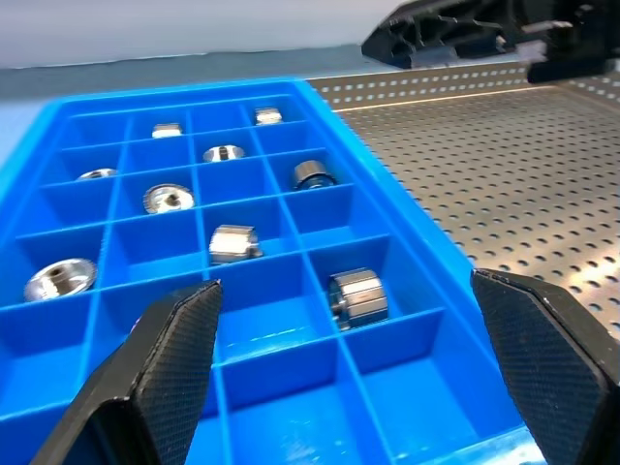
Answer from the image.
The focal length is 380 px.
[request] Please tell me the depth of the spot at pixel <342, 137> as seen from the camera. Roughly is fine.
[reply] Its depth is about 0.26 meters.
[request] Determine whether the spot at pixel <341, 438> or the spot at pixel <375, 443> is closer to the camera.
[reply] The spot at pixel <375, 443> is nearer.
[request] From where this photo was taken, how far away is the spot at pixel <533, 422>? Roughly is fine.
[reply] Approximately 0.08 meters.
[request] What's the distance from my viewpoint to the spot at pixel <409, 226>? Roughly is fine.
[reply] The spot at pixel <409, 226> sits about 0.20 meters away.
